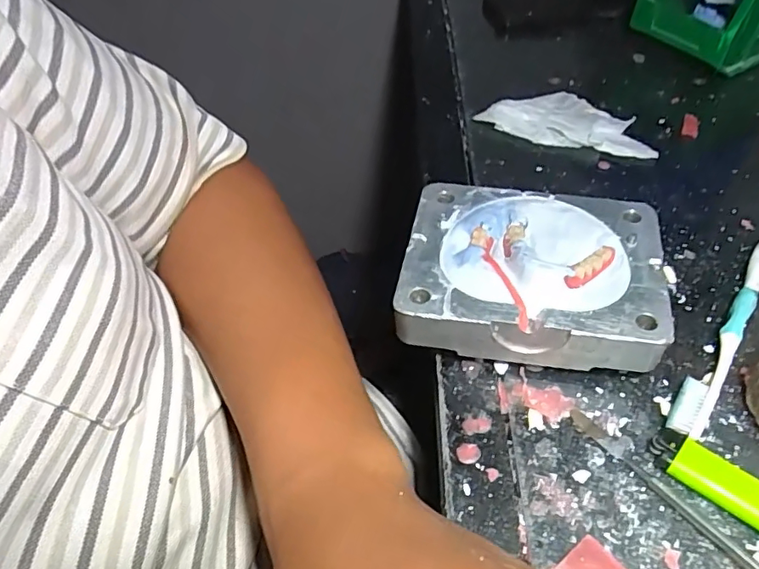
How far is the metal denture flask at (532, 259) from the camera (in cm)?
31.4
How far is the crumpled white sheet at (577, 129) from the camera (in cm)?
44.9
